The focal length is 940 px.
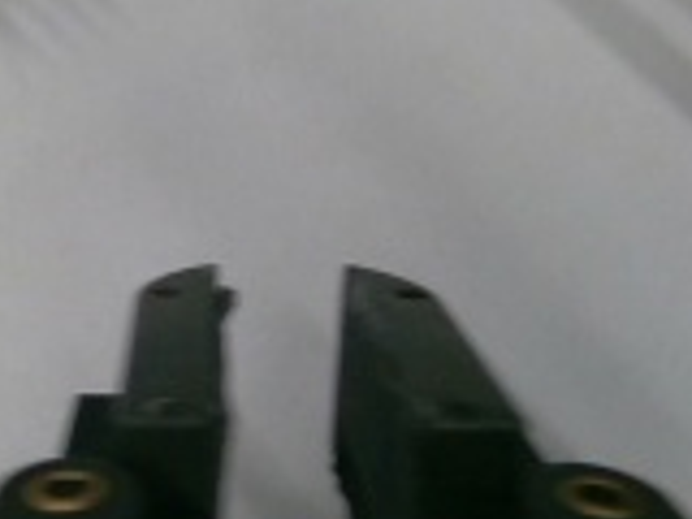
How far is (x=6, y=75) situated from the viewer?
15.4cm

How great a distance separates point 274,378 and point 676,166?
0.072 metres

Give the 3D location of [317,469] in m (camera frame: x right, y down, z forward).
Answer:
(-0.004, 0.029, 0.131)

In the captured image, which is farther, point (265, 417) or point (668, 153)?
point (668, 153)

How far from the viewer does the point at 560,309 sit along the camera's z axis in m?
0.145

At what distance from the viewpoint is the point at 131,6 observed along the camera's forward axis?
16.2 cm

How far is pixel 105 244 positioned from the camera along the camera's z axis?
5.64 inches

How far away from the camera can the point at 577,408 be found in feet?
0.456

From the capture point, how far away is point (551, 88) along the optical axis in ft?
0.531

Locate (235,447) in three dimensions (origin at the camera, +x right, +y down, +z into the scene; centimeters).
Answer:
(-1.6, 2.7, 13.2)

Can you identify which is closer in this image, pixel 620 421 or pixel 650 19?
pixel 620 421

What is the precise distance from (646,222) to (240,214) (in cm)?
6.2

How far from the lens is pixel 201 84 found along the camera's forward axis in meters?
0.157

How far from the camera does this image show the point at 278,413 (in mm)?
135

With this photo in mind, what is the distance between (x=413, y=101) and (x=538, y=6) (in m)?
0.029

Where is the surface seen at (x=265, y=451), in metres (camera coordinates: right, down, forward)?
(-0.012, 0.027, 0.132)

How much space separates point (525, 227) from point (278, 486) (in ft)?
0.181

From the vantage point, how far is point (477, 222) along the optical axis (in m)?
0.151

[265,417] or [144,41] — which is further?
[144,41]

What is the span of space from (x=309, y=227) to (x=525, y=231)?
0.033m
